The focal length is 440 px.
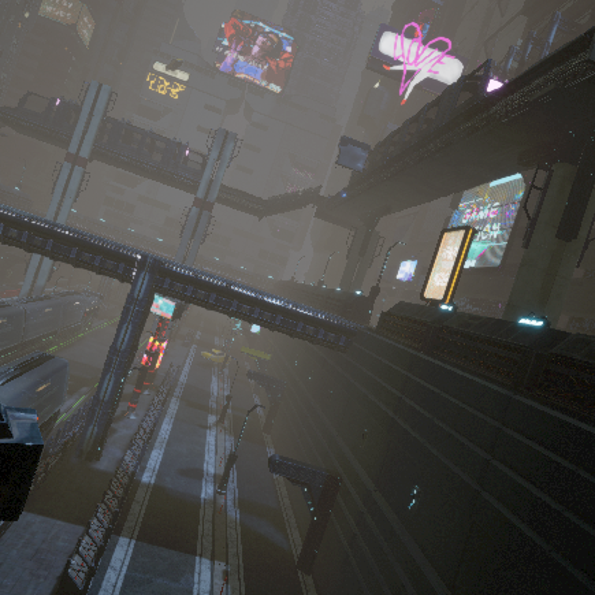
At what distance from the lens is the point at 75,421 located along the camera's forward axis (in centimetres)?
2752

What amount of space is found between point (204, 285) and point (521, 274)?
612 inches

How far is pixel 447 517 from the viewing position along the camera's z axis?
1404 centimetres

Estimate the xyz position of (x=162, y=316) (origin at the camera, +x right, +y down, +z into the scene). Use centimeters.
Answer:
(-1010, 136, 3179)

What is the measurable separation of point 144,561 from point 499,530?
14299 millimetres

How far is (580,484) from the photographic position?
10.0 meters

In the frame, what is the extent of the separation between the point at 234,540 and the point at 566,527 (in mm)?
16692

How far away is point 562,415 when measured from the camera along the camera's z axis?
1111cm

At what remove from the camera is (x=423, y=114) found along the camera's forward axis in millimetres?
29162

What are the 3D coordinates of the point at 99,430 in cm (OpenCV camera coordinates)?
(-1120, 740, 2410)

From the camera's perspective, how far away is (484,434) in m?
13.3

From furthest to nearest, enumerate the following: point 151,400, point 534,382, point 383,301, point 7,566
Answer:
point 383,301, point 151,400, point 7,566, point 534,382

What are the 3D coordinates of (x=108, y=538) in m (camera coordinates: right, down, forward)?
(-7.74, 9.76, 17.68)

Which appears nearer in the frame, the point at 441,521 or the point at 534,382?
the point at 534,382

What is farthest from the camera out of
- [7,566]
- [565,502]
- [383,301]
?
[383,301]

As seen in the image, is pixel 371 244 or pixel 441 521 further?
pixel 371 244

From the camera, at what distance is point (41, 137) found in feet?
152

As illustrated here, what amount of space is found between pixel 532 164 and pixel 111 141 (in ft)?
134

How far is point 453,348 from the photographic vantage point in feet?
55.9

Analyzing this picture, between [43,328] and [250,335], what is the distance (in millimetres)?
34785

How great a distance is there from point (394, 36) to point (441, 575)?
66.2 m

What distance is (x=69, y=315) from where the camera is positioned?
156 ft

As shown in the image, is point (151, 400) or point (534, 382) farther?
point (151, 400)
